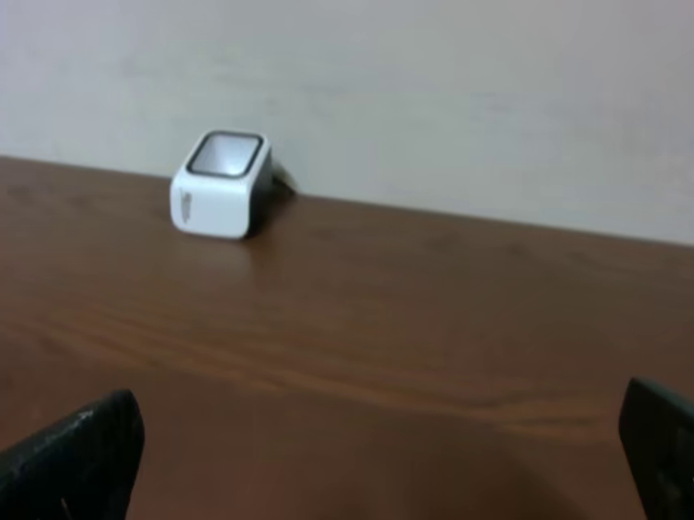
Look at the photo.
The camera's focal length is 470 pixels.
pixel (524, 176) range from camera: 560 mm
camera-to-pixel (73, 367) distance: 348 mm
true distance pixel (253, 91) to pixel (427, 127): 218 mm
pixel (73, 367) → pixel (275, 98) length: 378 mm
